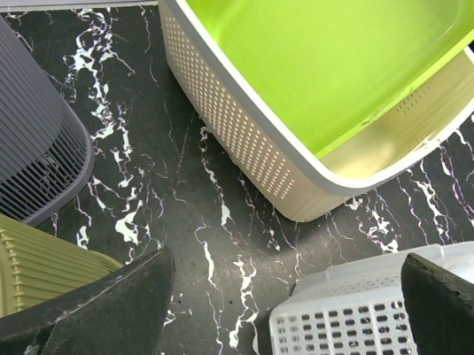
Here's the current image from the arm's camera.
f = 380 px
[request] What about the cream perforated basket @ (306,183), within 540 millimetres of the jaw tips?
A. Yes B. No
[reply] A. Yes
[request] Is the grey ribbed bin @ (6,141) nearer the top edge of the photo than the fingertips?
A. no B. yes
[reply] B. yes
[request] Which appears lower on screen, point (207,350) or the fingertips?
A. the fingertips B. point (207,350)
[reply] B. point (207,350)
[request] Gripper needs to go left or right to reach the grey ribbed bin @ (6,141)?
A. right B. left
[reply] B. left
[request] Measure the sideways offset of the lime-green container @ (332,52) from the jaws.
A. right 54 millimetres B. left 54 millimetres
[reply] A. right 54 millimetres
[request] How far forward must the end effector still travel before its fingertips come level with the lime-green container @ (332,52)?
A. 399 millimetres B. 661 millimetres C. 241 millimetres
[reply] A. 399 millimetres
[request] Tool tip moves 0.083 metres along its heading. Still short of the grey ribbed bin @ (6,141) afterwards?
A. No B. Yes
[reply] B. Yes
